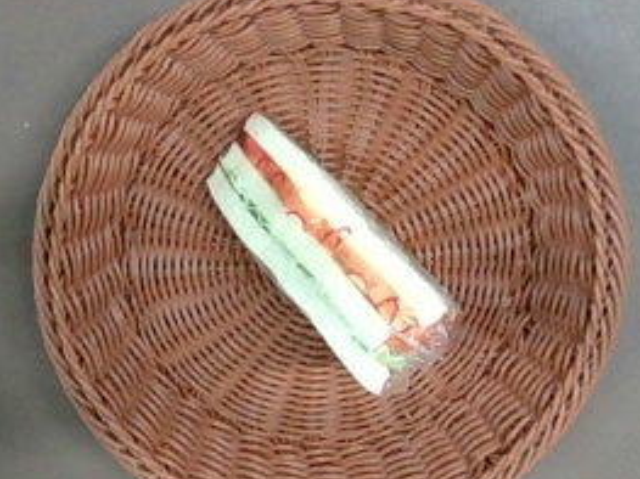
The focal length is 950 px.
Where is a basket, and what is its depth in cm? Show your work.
Location: (200, 346)
Edges: (35, 255), (624, 255)
Apparent size = 624 - 35 = 589 px
True size ≈ 29.2 cm
Depth = focal length × true size / apparent size = 950 × 29.2 / 589 = 47.1 cm
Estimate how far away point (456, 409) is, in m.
0.524
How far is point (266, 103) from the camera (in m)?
0.487
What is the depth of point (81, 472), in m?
0.559
